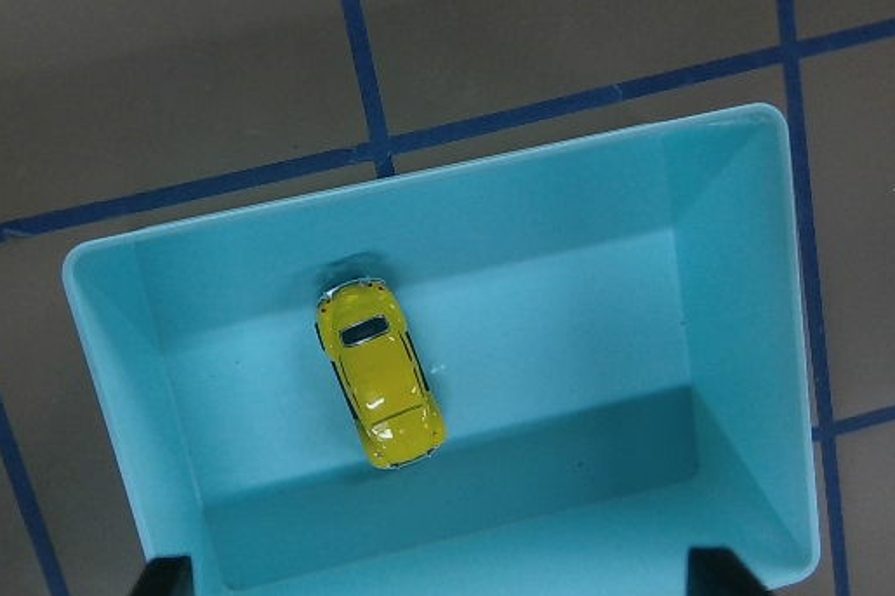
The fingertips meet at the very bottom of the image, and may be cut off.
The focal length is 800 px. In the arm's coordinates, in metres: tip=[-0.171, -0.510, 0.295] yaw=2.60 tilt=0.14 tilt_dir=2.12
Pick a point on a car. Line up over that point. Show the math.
Car: pixel (365, 343)
Where the gripper would land: (333, 307)
Gap right in the picture ≈ 0.016 m
Gap up in the picture ≈ -0.019 m
Picture right, in the arm's axes = (cos(yaw), sin(yaw)) = (cos(2.60), sin(2.60)) = (-0.857, 0.516)
Picture up, in the arm's axes = (-sin(yaw), cos(yaw)) = (-0.516, -0.857)
Move = gap right × picture right + gap up × picture up = 0.016 × (-0.857, 0.516) + (-0.019) × (-0.516, -0.857) = (-0.004, 0.025) m
New position = tip + move = (-0.171, -0.510) + (-0.004, 0.025) = (-0.175, -0.485) m
Length of the move = √((-0.004)² + 0.025²) = 0.025 m
Lined up already (within 0.02 m)? 0.025 ≥ 0.02, so no
